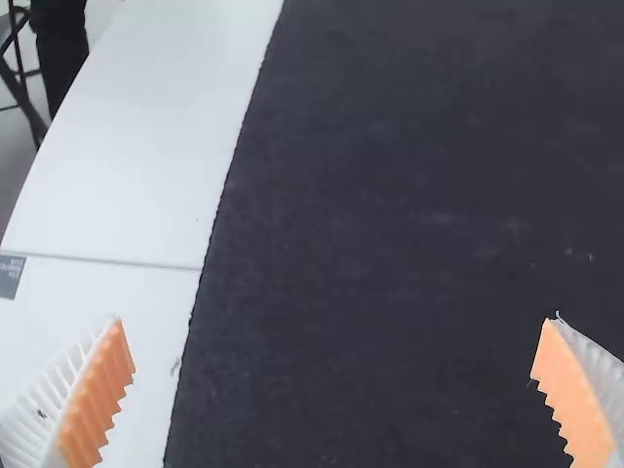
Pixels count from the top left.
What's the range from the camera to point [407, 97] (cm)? 48.6 cm
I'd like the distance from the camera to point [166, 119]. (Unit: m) 0.530 m
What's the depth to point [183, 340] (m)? 0.406 m
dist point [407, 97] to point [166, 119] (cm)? 25.0 cm
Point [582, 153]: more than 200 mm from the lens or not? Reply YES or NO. YES
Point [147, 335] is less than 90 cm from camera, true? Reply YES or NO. YES
